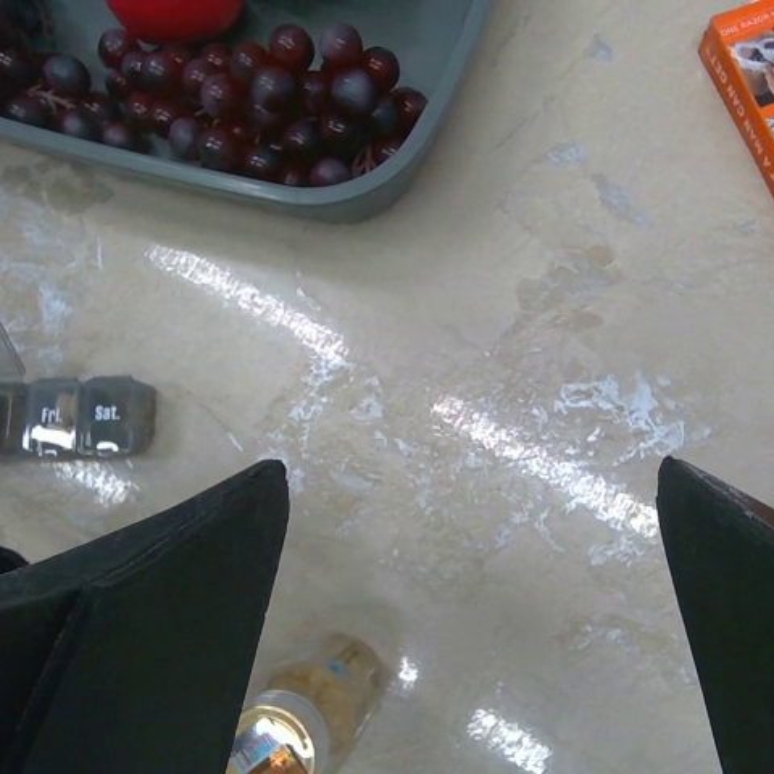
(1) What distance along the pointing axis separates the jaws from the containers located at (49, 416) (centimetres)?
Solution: 11.3 cm along the approach axis.
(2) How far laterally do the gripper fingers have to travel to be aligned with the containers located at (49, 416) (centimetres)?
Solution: About 21.6 cm to the left, I think.
